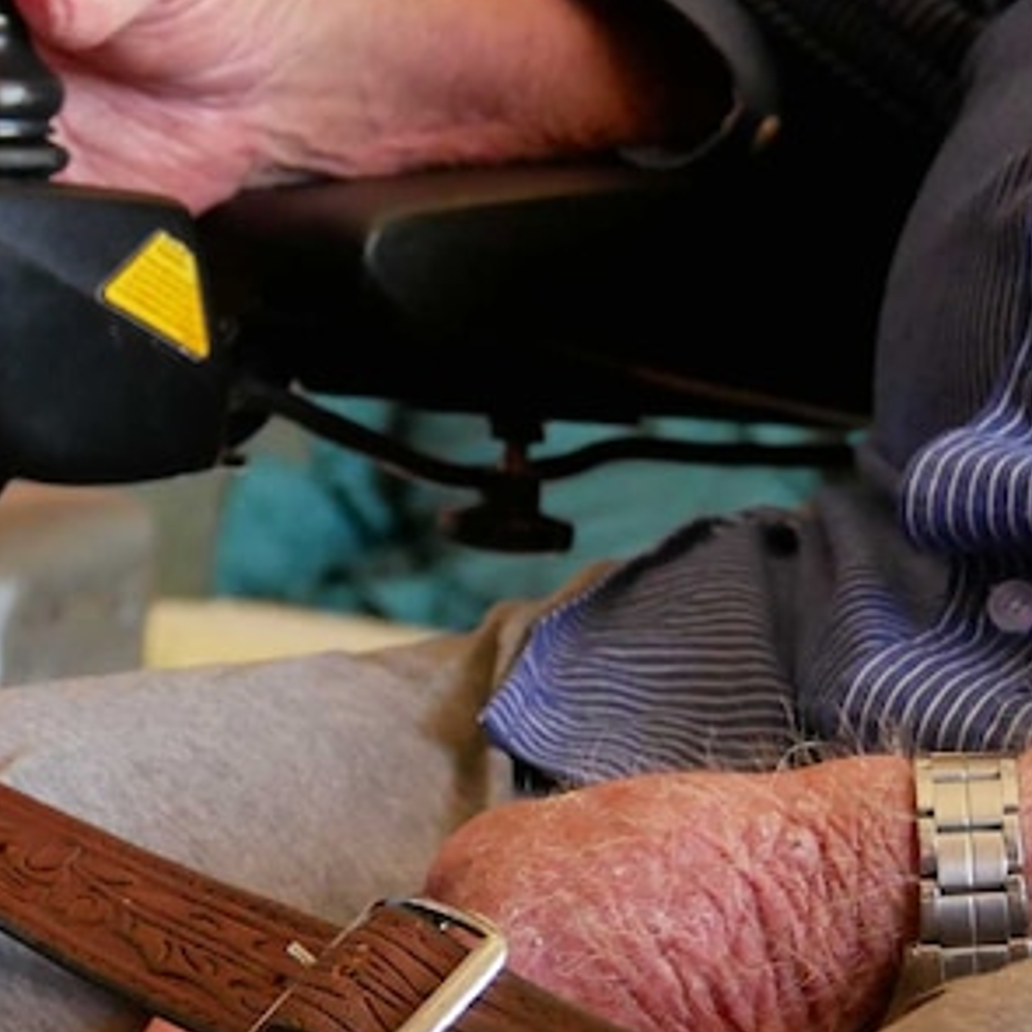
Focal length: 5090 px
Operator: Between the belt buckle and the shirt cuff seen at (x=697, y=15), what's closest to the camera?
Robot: belt buckle
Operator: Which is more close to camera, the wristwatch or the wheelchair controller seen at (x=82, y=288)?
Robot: wristwatch
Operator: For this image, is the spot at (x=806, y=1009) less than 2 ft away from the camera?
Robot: No.
